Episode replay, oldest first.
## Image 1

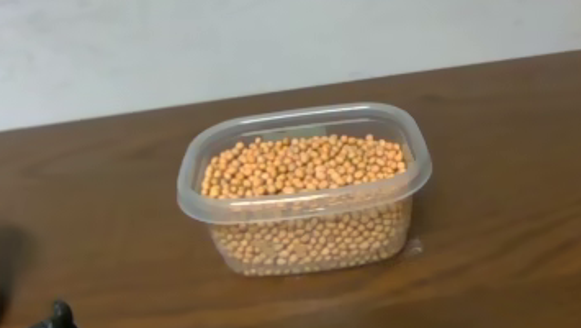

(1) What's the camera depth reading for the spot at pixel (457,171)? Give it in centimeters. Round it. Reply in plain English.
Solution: Its depth is about 43 centimeters.
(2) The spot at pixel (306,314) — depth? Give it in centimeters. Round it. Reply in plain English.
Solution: Close to 32 centimeters.
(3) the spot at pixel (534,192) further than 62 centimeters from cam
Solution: No
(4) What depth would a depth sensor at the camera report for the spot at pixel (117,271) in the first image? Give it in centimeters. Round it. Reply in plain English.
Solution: Depth: 39 centimeters.
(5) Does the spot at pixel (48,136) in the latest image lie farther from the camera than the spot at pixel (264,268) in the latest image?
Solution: Yes
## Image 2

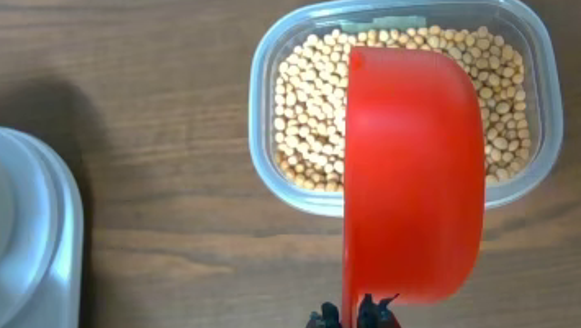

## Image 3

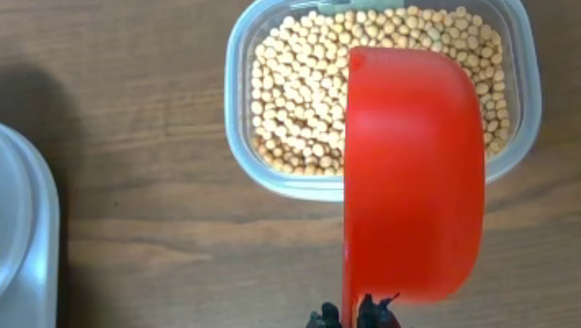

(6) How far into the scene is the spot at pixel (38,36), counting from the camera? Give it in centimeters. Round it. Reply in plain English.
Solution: Around 41 centimeters.
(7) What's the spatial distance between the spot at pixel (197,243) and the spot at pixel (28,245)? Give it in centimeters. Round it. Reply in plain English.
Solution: Somewhere around 10 centimeters.
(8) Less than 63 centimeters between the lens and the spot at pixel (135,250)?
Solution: Yes
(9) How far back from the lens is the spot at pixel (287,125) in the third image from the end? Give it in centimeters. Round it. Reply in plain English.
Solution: I'd estimate 40 centimeters.
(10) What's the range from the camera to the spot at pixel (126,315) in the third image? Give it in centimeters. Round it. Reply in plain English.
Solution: Approximately 34 centimeters.
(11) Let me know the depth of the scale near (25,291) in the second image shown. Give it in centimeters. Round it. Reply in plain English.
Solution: It's roughly 33 centimeters from the lens.
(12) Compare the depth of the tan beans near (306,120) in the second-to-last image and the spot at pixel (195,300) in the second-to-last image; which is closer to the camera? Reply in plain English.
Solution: Closer: the tan beans near (306,120) in the second-to-last image
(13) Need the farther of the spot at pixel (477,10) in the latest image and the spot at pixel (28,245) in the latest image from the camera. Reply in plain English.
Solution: My answer is the spot at pixel (28,245) in the latest image.
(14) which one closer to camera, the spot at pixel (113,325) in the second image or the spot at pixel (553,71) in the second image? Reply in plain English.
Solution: The spot at pixel (553,71) in the second image sits closer.
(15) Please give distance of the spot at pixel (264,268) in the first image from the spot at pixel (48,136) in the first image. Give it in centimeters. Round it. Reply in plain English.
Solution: 37 centimeters or so.
